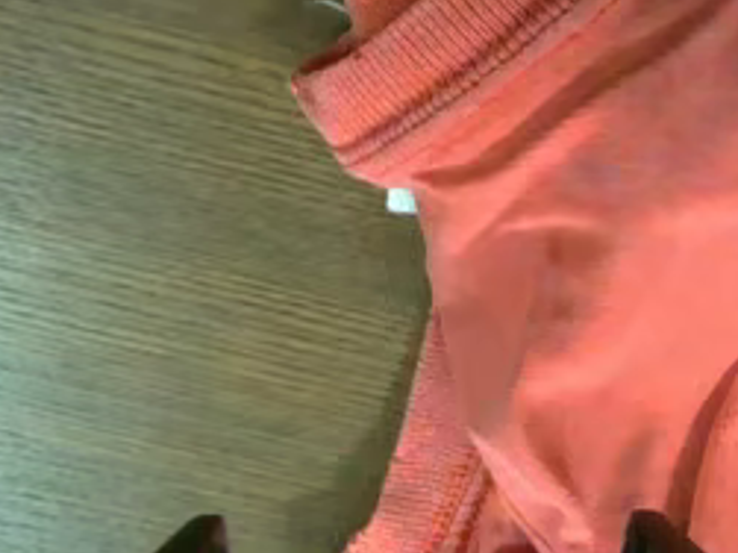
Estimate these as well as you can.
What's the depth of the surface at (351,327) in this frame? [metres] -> roughly 0.193 m
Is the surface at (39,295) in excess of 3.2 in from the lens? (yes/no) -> yes
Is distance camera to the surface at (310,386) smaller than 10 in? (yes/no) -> yes
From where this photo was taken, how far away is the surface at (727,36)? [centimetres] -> roughly 13.3 cm
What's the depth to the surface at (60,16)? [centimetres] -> roughly 17.4 cm
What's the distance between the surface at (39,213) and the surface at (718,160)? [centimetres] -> roughly 12.8 cm
